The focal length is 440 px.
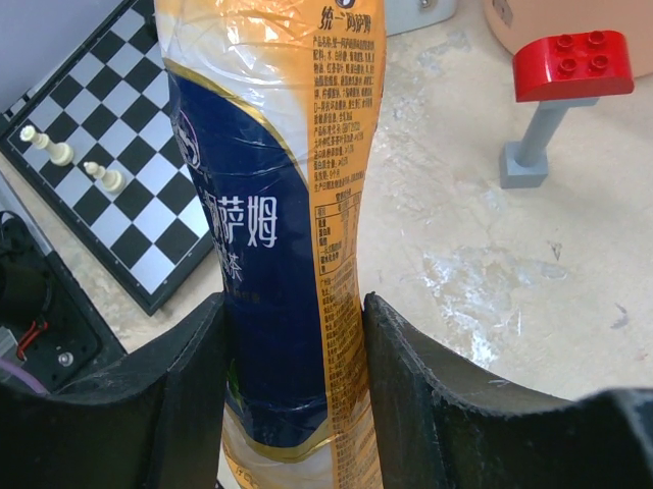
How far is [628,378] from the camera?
1.138 ft

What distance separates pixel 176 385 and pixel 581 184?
16.04 inches

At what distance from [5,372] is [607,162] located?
600mm

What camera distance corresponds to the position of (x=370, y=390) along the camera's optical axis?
0.427 feet

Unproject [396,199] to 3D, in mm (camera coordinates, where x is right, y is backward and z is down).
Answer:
(64, -419, -42)

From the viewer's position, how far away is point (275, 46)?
0.282 ft

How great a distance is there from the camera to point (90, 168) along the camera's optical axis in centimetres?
41.4

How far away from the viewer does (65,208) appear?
1.504ft

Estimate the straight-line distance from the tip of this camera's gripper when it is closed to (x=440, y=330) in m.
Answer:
0.259

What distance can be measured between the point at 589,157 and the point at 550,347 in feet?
0.562

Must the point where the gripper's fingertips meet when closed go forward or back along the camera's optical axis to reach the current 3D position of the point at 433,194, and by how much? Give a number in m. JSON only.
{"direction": "forward", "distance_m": 0.266}

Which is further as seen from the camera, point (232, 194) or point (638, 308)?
point (638, 308)

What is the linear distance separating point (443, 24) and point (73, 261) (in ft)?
1.510

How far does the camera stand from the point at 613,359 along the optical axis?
0.352 meters

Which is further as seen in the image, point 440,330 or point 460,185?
point 460,185

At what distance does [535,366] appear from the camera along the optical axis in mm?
360

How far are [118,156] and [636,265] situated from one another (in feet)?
1.623

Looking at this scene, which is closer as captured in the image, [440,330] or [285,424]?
[285,424]

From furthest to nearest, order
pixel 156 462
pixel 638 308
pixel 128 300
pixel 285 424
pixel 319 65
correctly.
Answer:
pixel 128 300, pixel 638 308, pixel 285 424, pixel 319 65, pixel 156 462

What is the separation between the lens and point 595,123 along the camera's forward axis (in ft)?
1.331

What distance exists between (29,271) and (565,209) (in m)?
0.503

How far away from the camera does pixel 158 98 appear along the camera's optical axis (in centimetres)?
47.4

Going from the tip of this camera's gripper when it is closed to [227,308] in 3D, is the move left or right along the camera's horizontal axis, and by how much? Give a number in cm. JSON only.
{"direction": "left", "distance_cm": 1.8}

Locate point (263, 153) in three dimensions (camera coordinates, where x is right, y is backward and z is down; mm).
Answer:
(-13, -92, -19)

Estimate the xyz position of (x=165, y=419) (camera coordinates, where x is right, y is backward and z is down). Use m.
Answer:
(-0.027, -0.072, 0.029)

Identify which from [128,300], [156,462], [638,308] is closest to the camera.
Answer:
[156,462]

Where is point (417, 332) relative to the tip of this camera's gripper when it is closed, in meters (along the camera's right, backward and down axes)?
(0.032, 0.040, -0.007)
